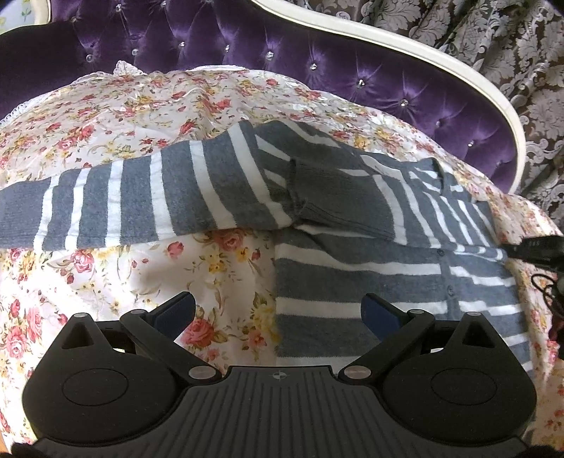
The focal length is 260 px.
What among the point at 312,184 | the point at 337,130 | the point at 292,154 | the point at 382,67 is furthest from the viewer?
the point at 382,67

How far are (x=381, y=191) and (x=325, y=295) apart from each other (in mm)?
129

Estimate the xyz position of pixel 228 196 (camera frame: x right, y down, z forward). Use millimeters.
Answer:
(-39, -30, 199)

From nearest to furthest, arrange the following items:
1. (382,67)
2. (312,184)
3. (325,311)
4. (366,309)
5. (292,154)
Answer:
1. (366,309)
2. (325,311)
3. (312,184)
4. (292,154)
5. (382,67)

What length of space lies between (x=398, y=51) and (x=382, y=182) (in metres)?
0.36

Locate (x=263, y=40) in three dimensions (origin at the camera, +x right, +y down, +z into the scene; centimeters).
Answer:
(-3.1, -38.7, 41.6)

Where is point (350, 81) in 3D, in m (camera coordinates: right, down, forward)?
(0.139, -0.299, 0.433)

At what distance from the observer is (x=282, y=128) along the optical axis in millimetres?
269

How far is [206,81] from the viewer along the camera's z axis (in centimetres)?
38.3

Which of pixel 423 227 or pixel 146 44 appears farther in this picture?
pixel 146 44

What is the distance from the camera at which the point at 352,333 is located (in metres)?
0.17

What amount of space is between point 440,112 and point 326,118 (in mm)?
264

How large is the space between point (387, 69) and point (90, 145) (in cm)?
50.1

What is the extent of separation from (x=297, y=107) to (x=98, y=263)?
351 millimetres

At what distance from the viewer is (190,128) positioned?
10.15 inches

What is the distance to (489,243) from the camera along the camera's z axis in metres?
0.28

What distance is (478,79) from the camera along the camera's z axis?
358 mm

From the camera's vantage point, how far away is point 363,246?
208 millimetres

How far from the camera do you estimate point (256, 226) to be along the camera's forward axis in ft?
0.63

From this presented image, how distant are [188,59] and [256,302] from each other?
51.9cm

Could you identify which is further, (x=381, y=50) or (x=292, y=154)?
(x=381, y=50)

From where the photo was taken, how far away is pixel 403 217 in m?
0.23

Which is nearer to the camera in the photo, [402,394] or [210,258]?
[402,394]
